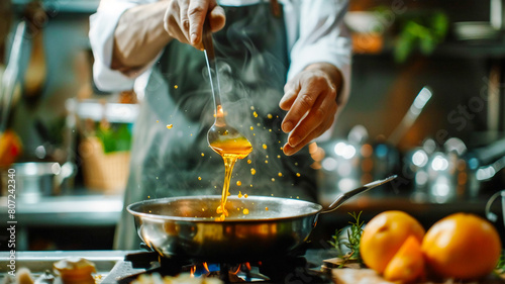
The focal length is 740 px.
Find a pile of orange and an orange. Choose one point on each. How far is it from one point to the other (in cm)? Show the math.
Pile of orange: pixel (429, 248), depth ≈ 88.3 cm
Orange: pixel (462, 247), depth ≈ 86.0 cm
Gap in the image plane ≈ 3.2 cm
Depth gap = 88.3 − 86.0 = 2.3 cm
Total distance = √(gap in the image plane² + depth gap²) = √(3.2² + 2.3²) = 3.9 cm
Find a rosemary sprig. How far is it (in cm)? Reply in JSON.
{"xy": [349, 240], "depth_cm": 101.4}
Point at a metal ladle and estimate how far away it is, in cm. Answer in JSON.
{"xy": [220, 124], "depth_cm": 111.8}
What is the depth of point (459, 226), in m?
0.87
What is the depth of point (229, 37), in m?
1.48
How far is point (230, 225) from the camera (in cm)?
87.1
